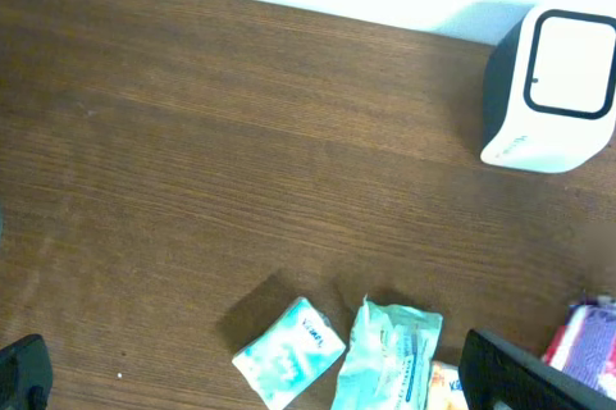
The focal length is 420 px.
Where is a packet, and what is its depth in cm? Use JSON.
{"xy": [378, 406], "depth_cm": 30.0}
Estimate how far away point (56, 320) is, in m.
0.347
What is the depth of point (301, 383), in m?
0.313
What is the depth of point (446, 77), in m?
0.429
